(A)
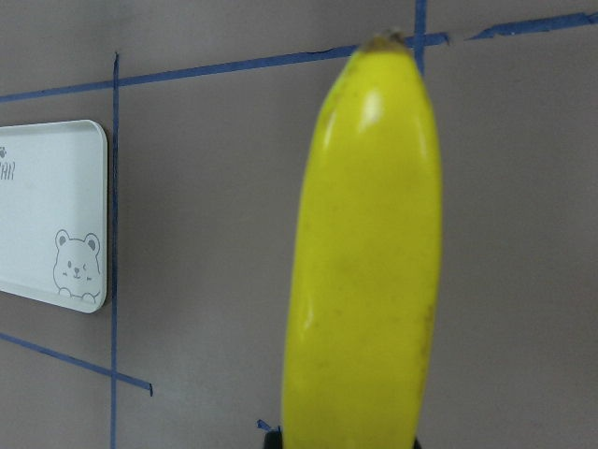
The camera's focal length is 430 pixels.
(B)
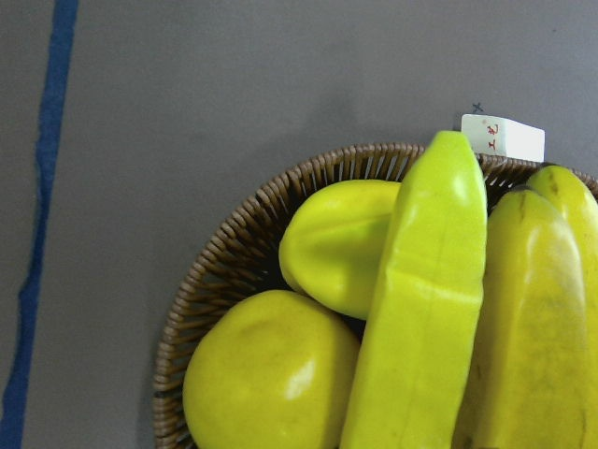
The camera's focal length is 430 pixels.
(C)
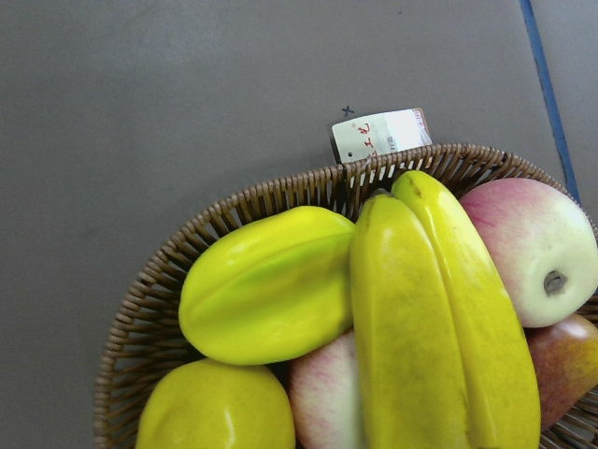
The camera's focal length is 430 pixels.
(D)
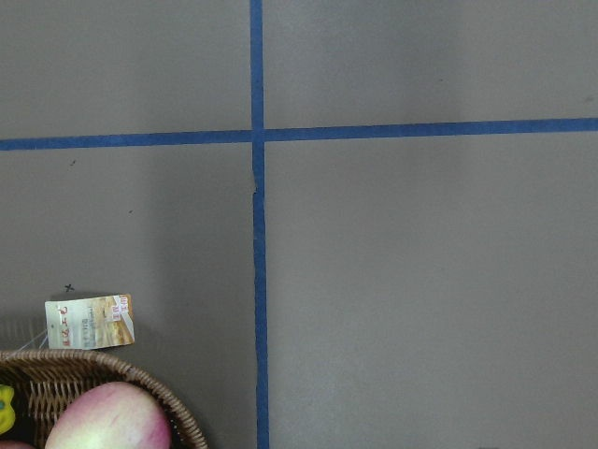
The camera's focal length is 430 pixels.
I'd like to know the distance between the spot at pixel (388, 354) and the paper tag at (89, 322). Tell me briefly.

About 24.9 centimetres, straight-line.

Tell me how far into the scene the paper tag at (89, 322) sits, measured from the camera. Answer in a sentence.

It's about 35.9 centimetres away.

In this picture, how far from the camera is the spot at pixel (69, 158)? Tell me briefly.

Looks like 36.8 centimetres.

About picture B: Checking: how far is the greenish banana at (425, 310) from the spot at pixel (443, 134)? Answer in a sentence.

They're about 6.6 centimetres apart.

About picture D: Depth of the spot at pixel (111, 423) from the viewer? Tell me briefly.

Around 29.2 centimetres.

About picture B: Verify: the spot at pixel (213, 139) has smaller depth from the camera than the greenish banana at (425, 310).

No

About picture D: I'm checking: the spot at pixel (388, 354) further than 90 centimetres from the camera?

No

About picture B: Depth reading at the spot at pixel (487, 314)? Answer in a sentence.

I'd estimate 15.9 centimetres.

